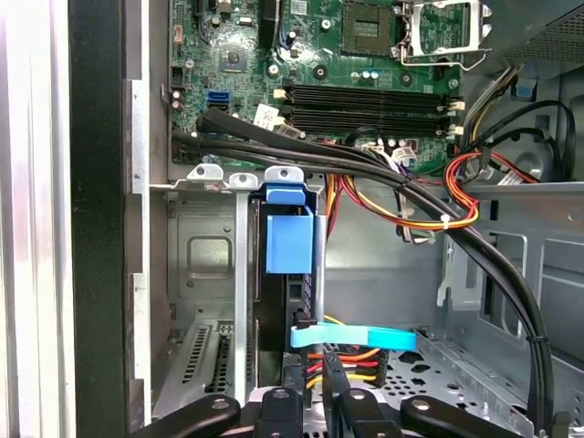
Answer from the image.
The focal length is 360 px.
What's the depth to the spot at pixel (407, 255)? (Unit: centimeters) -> approximately 33.8cm
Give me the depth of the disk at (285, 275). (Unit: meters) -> approximately 0.168m
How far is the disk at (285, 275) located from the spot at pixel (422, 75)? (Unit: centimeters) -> approximately 23.5cm
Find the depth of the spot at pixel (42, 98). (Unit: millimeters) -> approximately 287mm
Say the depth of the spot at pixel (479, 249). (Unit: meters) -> approximately 0.234m
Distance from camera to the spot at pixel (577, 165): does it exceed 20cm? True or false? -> true
